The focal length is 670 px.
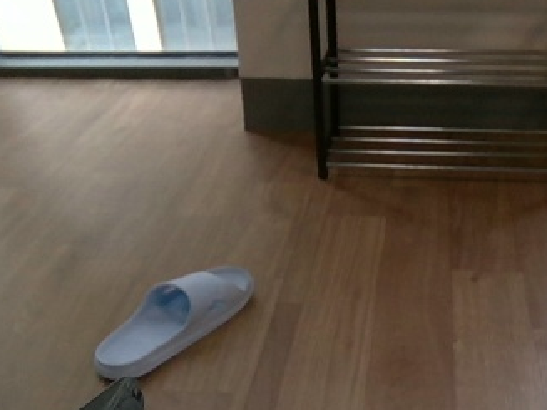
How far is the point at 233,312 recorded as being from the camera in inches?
36.27

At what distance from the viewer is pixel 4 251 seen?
1.129 m

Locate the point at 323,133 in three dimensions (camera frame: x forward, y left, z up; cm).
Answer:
(129.3, -9.9, 13.7)

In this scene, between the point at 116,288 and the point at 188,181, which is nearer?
the point at 116,288

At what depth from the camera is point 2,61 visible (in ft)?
6.332

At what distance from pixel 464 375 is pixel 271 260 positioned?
0.375m

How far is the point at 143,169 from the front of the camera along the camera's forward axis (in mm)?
1365

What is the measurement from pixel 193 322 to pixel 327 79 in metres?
0.632

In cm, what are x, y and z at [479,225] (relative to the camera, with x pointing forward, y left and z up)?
(110.9, -35.2, -3.4)

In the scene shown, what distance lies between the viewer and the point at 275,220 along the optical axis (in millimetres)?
1163

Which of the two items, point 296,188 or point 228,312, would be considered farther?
point 296,188

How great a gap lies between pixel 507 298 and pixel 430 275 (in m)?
0.122

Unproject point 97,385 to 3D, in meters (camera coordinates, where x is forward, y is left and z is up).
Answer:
(0.842, 0.214, -0.224)

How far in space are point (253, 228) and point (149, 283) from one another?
21.0 cm

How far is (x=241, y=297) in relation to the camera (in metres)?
0.932

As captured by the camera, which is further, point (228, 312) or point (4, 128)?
point (4, 128)

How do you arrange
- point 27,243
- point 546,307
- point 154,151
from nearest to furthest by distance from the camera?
point 546,307
point 27,243
point 154,151

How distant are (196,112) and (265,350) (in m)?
0.875

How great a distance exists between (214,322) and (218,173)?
488 mm

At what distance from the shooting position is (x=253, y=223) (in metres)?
1.162

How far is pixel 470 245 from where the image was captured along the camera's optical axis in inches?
41.41

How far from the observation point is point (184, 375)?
84.4cm

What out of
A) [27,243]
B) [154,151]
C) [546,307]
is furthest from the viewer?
[154,151]
